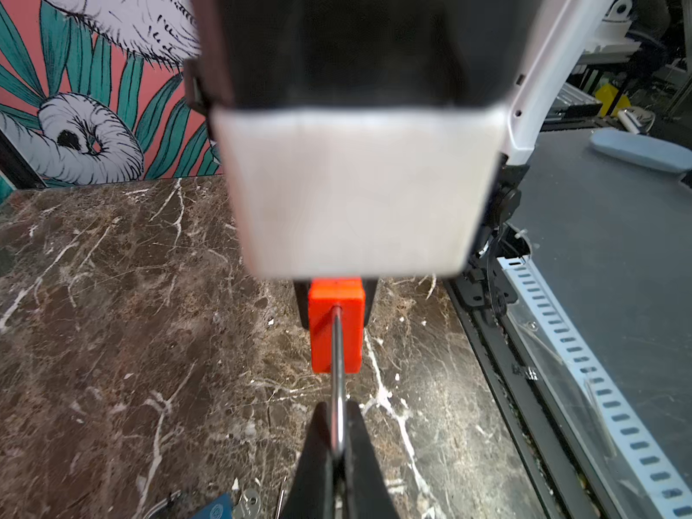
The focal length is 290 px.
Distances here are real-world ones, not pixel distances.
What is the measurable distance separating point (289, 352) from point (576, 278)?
38.7 cm

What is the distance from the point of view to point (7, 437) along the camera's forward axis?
0.899ft

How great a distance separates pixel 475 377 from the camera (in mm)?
321

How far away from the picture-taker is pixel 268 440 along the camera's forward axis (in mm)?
277

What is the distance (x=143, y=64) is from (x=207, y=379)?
1.620 ft

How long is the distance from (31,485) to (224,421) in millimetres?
164

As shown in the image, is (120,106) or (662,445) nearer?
(662,445)

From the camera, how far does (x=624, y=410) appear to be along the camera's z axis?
0.30 m

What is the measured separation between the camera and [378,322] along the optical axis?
1.176 feet

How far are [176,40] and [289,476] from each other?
1.937 ft

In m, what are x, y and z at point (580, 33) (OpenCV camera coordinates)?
(0.189, -0.170, 0.235)

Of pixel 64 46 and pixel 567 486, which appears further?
pixel 64 46

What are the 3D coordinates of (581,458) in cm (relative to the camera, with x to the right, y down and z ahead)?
(21.3, 16.8, 27.5)

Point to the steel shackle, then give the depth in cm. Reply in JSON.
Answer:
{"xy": [338, 355], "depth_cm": 9.5}

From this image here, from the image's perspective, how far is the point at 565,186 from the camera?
0.53 m

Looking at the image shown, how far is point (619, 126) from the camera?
0.68 m

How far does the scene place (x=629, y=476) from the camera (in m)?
0.27

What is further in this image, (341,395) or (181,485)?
(181,485)
